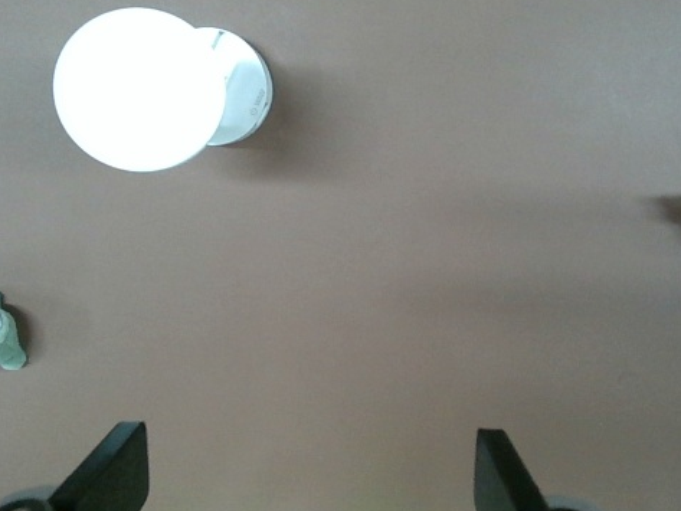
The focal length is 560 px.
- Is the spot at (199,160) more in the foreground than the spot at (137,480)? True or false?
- false
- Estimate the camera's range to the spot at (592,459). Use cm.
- 68.6 cm
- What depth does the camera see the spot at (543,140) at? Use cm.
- 60.4 cm
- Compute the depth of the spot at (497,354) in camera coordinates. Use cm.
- 66.0 cm
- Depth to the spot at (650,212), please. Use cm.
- 61.8 cm
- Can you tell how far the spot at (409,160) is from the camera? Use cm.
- 61.3 cm
